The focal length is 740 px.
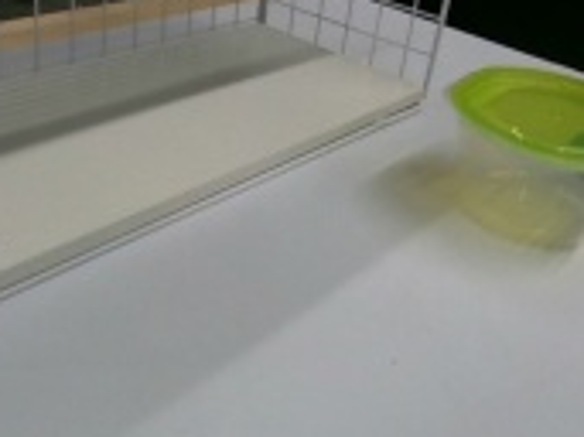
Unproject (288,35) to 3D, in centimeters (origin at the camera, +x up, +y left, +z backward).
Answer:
(14.1, 0.3, -56.9)

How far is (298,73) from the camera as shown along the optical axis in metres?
0.502

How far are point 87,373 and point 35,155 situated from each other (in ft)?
0.459

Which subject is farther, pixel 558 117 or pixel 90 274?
pixel 558 117

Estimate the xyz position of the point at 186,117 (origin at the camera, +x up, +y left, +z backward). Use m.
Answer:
(0.057, 0.060, -0.419)

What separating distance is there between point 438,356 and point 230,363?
0.277 feet

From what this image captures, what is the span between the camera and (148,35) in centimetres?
52.4

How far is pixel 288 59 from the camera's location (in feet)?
1.706

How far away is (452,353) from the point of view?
30.2cm

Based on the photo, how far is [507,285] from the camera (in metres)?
0.351

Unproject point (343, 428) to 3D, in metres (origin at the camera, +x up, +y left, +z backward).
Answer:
(-0.073, -0.018, -0.259)

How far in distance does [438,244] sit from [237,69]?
0.195m

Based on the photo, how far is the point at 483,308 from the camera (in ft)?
1.085

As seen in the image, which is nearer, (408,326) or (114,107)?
(408,326)

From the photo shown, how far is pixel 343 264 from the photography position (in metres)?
0.346

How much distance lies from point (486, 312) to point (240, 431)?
0.436 feet

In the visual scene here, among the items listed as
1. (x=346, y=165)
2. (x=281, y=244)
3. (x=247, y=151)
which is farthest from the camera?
(x=346, y=165)

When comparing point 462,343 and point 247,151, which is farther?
point 247,151

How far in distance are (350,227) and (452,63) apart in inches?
11.53

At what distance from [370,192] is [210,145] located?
9.1 cm

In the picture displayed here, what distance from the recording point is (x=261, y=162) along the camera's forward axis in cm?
39.2

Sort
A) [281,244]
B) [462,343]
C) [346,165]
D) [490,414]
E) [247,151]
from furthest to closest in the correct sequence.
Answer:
[346,165], [247,151], [281,244], [462,343], [490,414]

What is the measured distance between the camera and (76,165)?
1.172 ft
